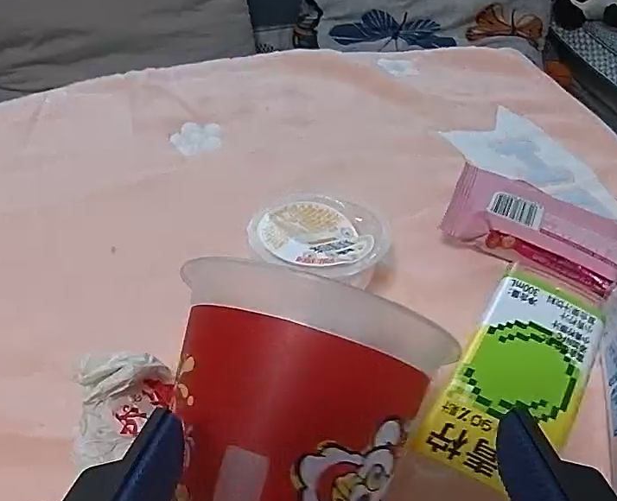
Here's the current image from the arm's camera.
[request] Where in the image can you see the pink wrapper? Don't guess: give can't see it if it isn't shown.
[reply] x=537, y=225
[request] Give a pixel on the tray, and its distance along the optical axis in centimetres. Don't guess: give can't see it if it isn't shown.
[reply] can't see it
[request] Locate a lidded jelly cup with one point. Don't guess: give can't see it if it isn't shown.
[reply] x=320, y=231
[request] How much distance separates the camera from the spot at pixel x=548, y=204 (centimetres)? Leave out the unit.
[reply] 28.7
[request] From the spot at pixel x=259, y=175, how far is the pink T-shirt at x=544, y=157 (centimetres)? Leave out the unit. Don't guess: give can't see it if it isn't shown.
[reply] can't see it
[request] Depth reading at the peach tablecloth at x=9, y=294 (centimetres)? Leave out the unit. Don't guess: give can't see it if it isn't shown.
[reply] 27.1
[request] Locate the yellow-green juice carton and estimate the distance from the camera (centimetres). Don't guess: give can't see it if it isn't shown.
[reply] x=511, y=373, 18.3 cm
